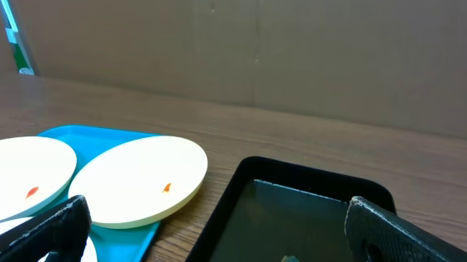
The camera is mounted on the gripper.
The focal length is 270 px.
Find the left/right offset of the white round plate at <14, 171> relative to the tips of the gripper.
Left by 12.0 in.

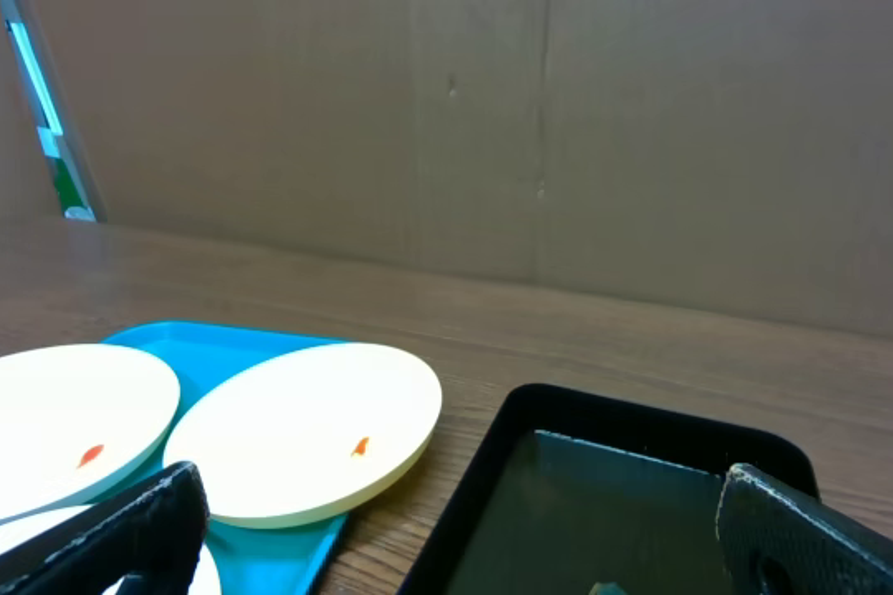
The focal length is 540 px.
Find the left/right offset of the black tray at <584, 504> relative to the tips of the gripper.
Right by 3.0 in.

